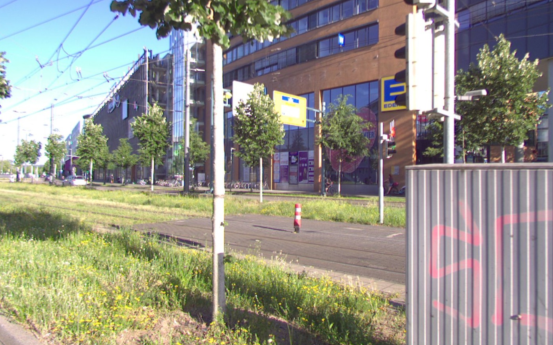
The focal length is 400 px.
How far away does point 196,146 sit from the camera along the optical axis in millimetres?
44710

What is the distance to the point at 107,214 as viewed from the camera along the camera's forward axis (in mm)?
17309

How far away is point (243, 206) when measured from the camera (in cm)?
1961

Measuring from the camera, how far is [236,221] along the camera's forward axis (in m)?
14.5

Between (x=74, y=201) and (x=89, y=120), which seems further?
(x=89, y=120)

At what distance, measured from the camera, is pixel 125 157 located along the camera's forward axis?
5924 centimetres

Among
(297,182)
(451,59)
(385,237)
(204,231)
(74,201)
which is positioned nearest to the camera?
(451,59)

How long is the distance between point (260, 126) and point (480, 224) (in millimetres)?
11366

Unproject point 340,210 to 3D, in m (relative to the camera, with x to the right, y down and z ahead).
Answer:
(2.35, 1.36, 14.51)

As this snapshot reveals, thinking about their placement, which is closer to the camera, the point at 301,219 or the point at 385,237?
the point at 385,237

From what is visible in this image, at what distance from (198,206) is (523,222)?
13.9 metres

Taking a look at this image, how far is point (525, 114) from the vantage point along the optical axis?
44.9 feet

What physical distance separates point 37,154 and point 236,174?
26131mm

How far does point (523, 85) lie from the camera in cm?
1304

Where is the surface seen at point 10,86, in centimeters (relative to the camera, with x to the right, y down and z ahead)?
(-804, -254, 1206)

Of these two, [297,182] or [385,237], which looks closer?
[385,237]

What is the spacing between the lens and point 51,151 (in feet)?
142

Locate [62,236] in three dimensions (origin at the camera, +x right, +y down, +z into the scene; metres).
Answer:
(-4.78, 1.40, 8.94)

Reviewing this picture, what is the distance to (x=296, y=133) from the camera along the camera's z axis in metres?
43.9

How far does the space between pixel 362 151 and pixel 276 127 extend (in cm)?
1327

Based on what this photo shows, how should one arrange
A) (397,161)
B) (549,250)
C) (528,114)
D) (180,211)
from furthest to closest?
(397,161)
(180,211)
(528,114)
(549,250)

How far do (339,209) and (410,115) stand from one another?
20.8 meters

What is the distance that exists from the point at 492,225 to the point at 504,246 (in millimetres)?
3724
